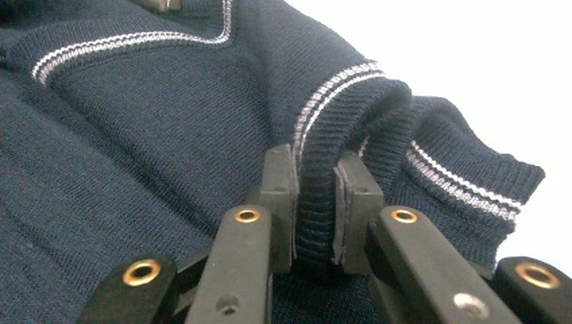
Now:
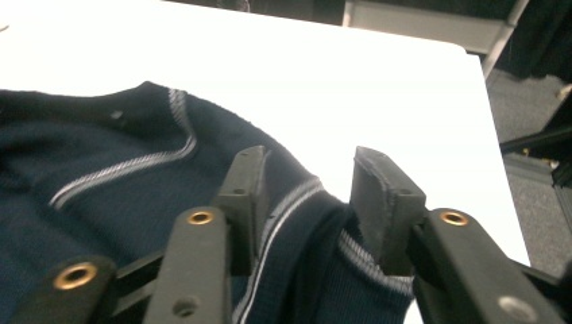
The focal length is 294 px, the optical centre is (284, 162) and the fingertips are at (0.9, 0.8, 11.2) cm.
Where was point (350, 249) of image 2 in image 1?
[421, 160]
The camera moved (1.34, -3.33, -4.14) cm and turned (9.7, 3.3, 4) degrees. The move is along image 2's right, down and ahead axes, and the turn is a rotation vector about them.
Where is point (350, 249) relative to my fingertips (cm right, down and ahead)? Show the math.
Same point in image 1: (421, 160)
Lens distortion: small
With the camera's turn undone = (421, 160) rotated by (-9.7, -3.3, -4) degrees = (403, 201)
Shift in x = 403 - 350 = 53 px
Pixels from centre = 403 - 284 = 119 px
Depth = (focal length · move right - pixels from centre · move ahead) / shift = (294 · 1.34 - 119 · (-4.14)) / 53 = (393.96 - (-492.66)) / 53 = 886.62 / 53 = 16.7 cm
Right of the camera = (x - centre x) · depth / focal length = (350 - 284) · 16.7 / 294 = 3.7 cm
Down from the camera = (y - centre y) · depth / focal length = (249 - 162) · 16.7 / 294 = 4.9 cm
Offset = (right, down, depth) - fingertips = (3.7, 4.9, 16.7) - (0.9, 0.8, 11.2) = (2.8, 4.1, 5.5) cm
Is that point where the fingertips would close? no
